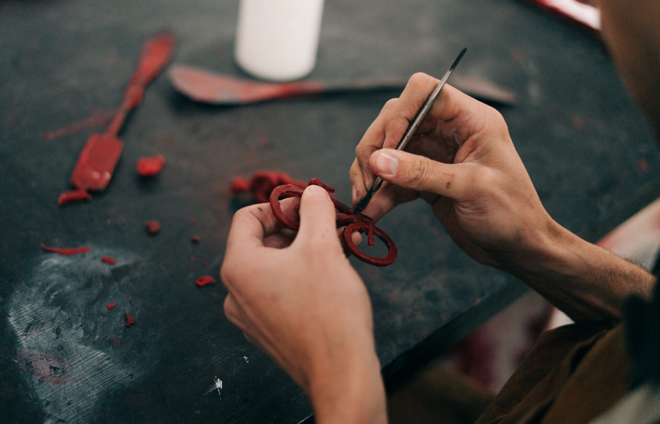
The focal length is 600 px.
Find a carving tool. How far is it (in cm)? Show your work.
Pixel: (410, 132)
Edge pixels: (355, 214), (464, 49)
Apparent size = √((464 - 355)² + (214 - 49)²) = 198 px
Actual size ≈ 13.2 cm
Depth = focal length · actual size / apparent size = 600 · 13.2 / 198 = 40.0 cm
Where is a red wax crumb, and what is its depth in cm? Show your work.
Pixel: (66, 250)
Edge pixels: (41, 247), (90, 250)
Apparent size = √((90 - 41)² + (250 - 247)²) = 49 px
Actual size ≈ 3.5 cm
Depth = focal length · actual size / apparent size = 600 · 3.5 / 49 = 42.9 cm
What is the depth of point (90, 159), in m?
0.486
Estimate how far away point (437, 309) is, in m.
0.446
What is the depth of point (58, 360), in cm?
37.1
